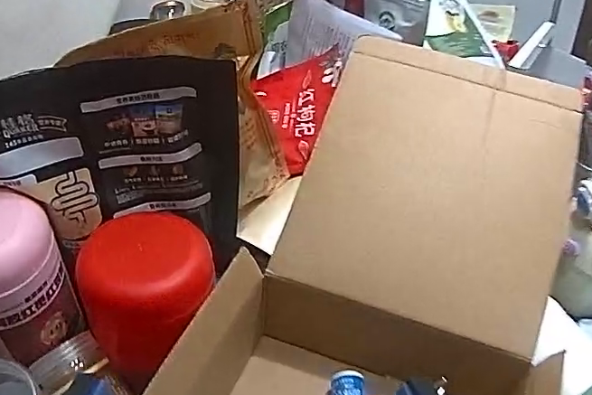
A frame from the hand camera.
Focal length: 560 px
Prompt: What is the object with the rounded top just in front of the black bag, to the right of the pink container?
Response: It is a red container with a smooth, rounded lid.

Prompt: The red jar seen at x=146, y=286 — how wide is it in reality (inches)?
Response: 3.7 inches

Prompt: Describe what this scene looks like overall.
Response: It is a cluttered surface crowded with packaging and containers. A cardboard box stands open with its lid raised, and colourful bags and jars are packed in beside and behind it. More bags and papers are piled up in the background.

Prompt: Out of the black bag seen at x=95, y=162 and the red jar seen at x=146, y=286, which is closer in?
Response: the red jar

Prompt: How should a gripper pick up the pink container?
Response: Gently, around its sides, keeping it upright.

